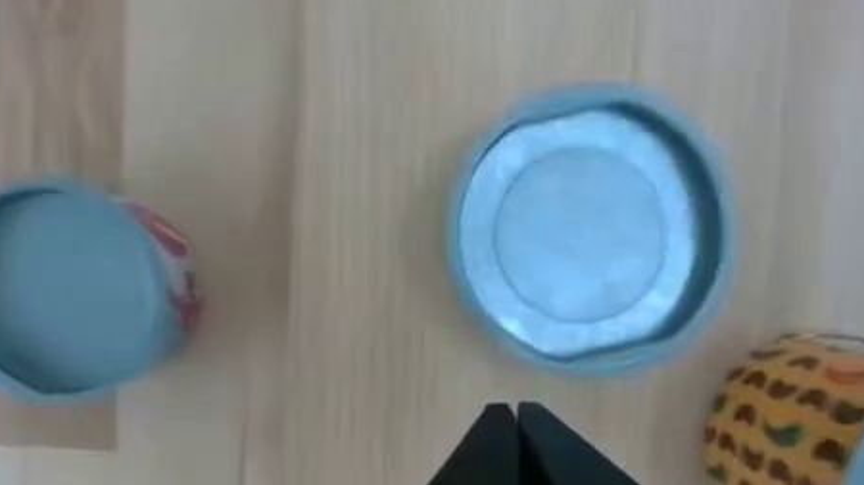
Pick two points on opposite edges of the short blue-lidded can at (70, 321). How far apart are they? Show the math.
Physical size ≈ 6.1 cm
Edge pixels: (41, 180), (87, 400)
Size in pixels = √((87 - 41)² + (400 - 180)²) = 225 px
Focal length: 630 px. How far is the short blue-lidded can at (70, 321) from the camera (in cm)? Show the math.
Depth = focal length · physical size / size in pixels = 630 · 6.1 / 225 = 17.1 cm
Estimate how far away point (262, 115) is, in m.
0.199
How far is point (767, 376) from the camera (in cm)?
16.6
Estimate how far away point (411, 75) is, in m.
0.161
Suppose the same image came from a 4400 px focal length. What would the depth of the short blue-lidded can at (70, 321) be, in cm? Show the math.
Depth = focal length · physical size / size in pixels = 4400 · 6.1 / 225 = 119.3 cm
